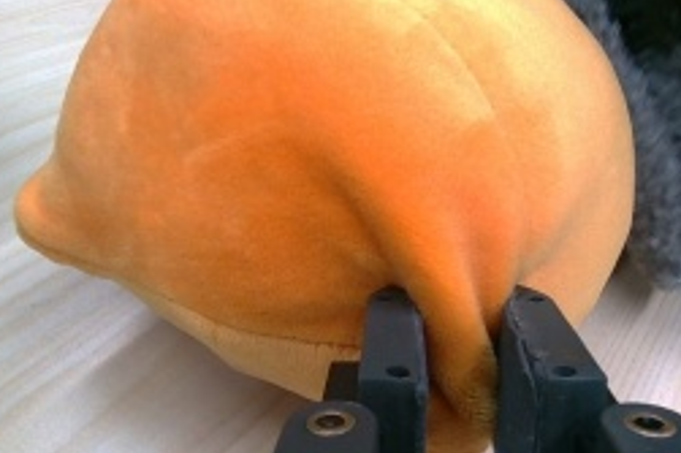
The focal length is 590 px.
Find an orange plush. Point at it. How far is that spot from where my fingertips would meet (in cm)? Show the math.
Where the fingertips would meet: pixel (454, 342), depth ≈ 11.4 cm
Orange plush: pixel (337, 136), depth ≈ 8.2 cm
Forward = object depth - fingertip depth = 8.2 - 11.4 = -3.2 cm
Right of the fingertips ≈ -1.9 cm
Down from the fingertips ≈ -3.1 cm
Distance = √(forward² + right² + down²) = √((-3.2)² + (-1.9)² + (-3.1)²) = 4.8 cm
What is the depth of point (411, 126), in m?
0.08
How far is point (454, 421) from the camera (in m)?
0.10
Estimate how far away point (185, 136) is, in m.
0.09
